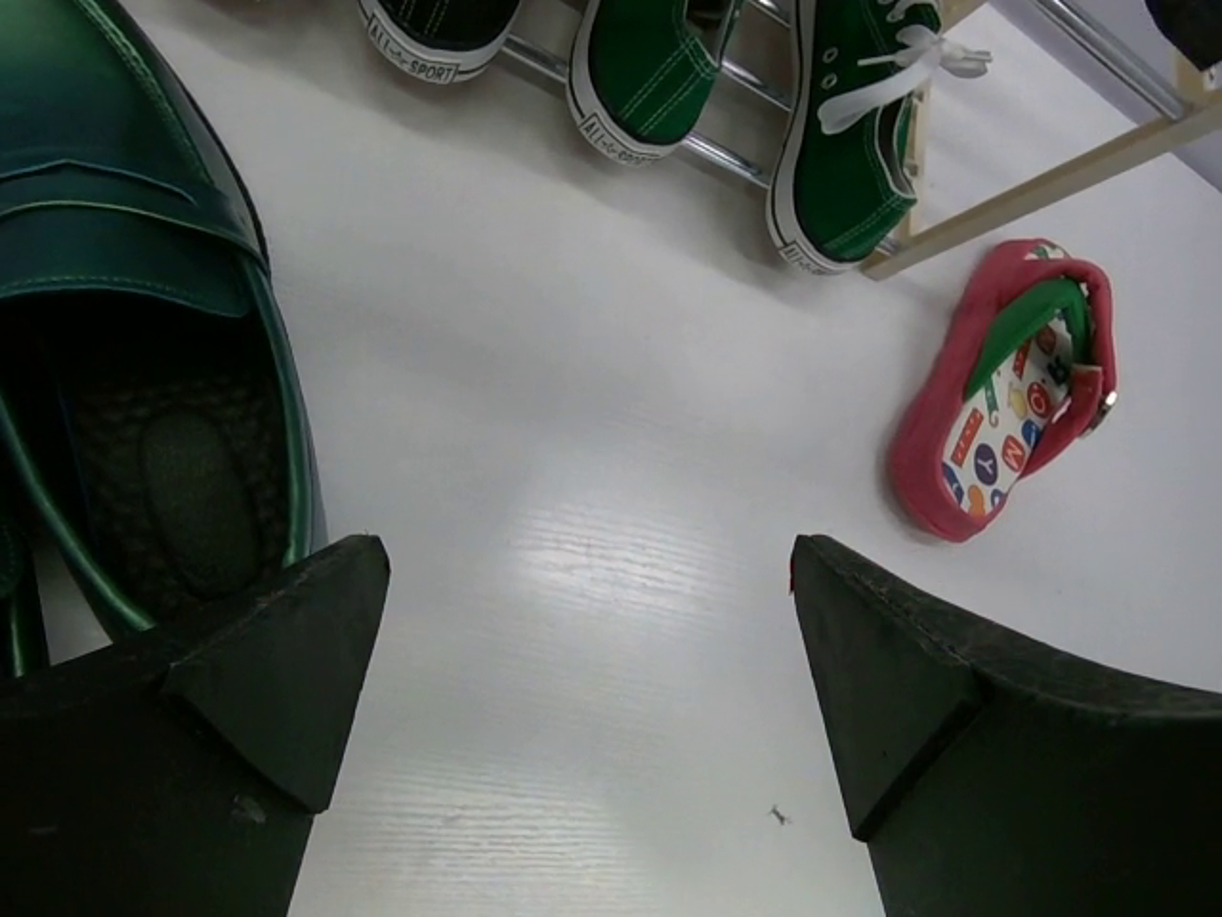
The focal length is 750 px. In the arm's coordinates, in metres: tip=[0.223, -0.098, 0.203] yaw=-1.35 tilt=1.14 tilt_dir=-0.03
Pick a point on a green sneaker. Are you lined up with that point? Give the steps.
Green sneaker: at (646, 56)
Going straight down, the gripper lands at: (389, 583)
Offset right in the picture ≈ 0.080 m
Offset up in the picture ≈ 0.222 m
Picture right, in the arm's axes = (cos(yaw), sin(yaw)) = (cos(-1.35), sin(-1.35)) = (0.219, -0.976)
Picture up, in the arm's axes = (-sin(yaw), cos(yaw)) = (0.976, 0.219)
Move = offset right × picture right + offset up × picture up = 0.080 × (0.219, -0.976) + 0.222 × (0.976, 0.219) = (0.234, -0.029) m
Target = tip + move = (0.223, -0.098) + (0.234, -0.029) = (0.457, -0.127) m
Length of the move = √(0.234² + (-0.029)²) = 0.236 m
Lined up (within 0.02 m)? 0.236 ≥ 0.02, so no
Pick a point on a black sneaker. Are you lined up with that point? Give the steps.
Black sneaker: at (443, 42)
Going straight down, the gripper lands at: (389, 583)
Offset right in the picture ≈ -0.002 m
Offset up in the picture ≈ 0.216 m
Picture right, in the arm's axes = (cos(yaw), sin(yaw)) = (cos(-1.35), sin(-1.35)) = (0.219, -0.976)
Picture up, in the arm's axes = (-sin(yaw), cos(yaw)) = (0.976, 0.219)
Move = offset right × picture right + offset up × picture up = -0.002 × (0.219, -0.976) + 0.216 × (0.976, 0.219) = (0.210, 0.049) m
Target = tip + move = (0.223, -0.098) + (0.210, 0.049) = (0.433, -0.049) m
Length of the move = √(0.210² + 0.049²) = 0.216 m
Lined up (within 0.02 m)? 0.216 ≥ 0.02, so no
